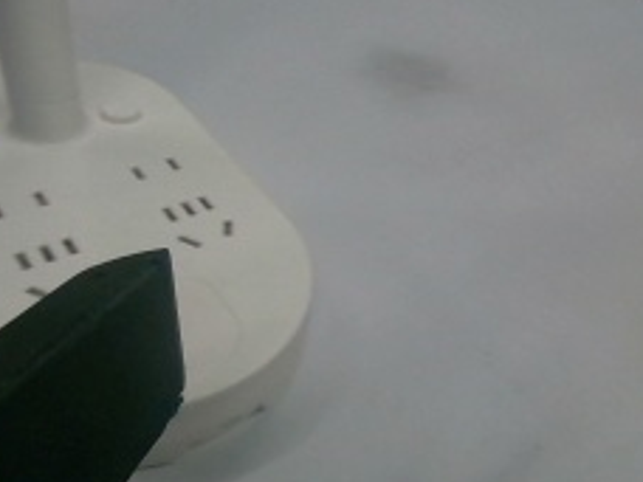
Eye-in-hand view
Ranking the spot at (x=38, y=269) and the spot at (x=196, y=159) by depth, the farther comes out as the spot at (x=196, y=159).
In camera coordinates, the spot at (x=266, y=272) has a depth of 201 mm.
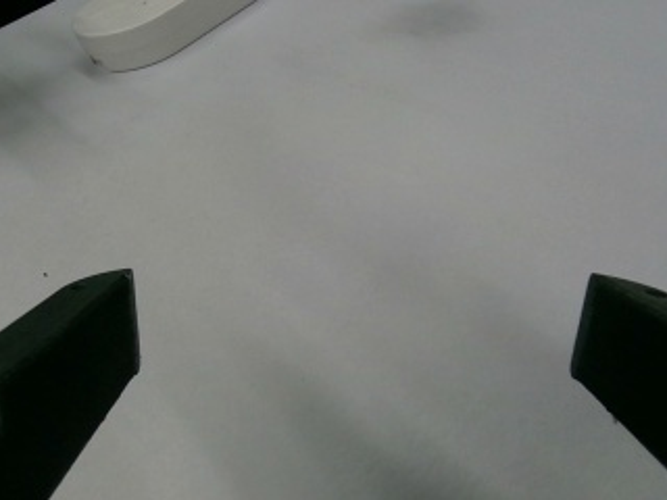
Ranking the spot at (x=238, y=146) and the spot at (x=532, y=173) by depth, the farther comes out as the spot at (x=238, y=146).
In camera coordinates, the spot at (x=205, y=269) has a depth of 206 mm.
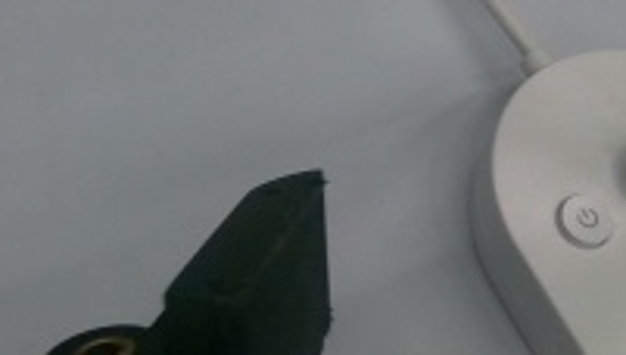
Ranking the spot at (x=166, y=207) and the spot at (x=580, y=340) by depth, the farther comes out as the spot at (x=166, y=207).
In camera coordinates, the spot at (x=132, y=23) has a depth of 244 mm.
